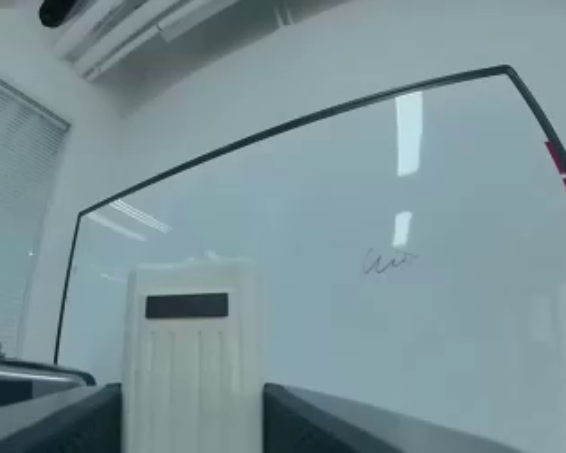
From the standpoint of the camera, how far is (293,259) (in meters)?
0.459

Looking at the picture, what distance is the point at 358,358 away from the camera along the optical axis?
1.226ft

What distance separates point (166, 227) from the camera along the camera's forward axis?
22.87 inches

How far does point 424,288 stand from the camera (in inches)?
15.10

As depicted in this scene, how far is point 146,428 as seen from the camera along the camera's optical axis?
0.232 feet

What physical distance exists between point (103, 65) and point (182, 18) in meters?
0.514

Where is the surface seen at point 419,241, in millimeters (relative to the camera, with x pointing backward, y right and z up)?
(-410, 202, -19)

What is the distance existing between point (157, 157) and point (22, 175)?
643 millimetres

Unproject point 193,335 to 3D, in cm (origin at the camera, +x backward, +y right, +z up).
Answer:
(-8.7, -3.0, -3.9)

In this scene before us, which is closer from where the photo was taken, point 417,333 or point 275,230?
point 417,333

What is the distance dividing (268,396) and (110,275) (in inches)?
26.38

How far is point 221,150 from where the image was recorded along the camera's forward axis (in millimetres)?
606

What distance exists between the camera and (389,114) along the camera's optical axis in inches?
19.74

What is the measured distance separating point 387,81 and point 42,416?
1.092 metres

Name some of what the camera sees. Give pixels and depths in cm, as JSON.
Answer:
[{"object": "small dark scribble", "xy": [389, 261], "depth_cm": 41.2}]

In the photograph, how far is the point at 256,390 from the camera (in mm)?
85

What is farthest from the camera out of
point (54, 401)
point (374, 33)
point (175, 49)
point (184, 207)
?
point (175, 49)

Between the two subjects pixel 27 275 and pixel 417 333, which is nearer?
pixel 417 333
